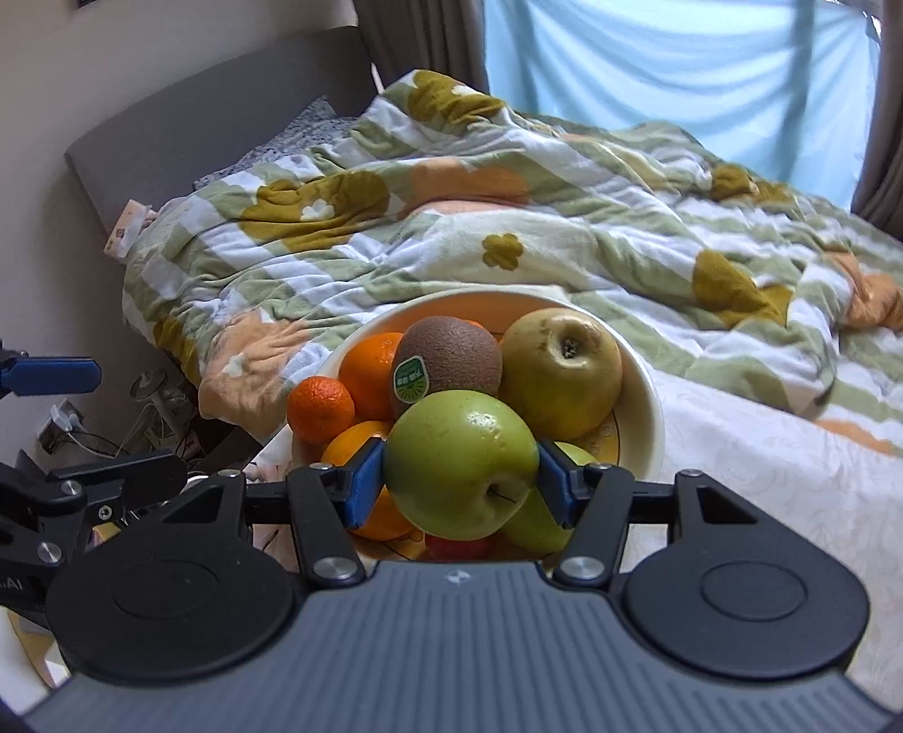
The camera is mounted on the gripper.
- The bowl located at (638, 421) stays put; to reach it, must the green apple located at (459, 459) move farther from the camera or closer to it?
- farther
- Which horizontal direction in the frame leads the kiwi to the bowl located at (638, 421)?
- right
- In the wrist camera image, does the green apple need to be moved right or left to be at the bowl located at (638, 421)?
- right
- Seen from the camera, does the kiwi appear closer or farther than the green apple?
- farther
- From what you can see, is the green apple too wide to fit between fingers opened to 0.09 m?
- no
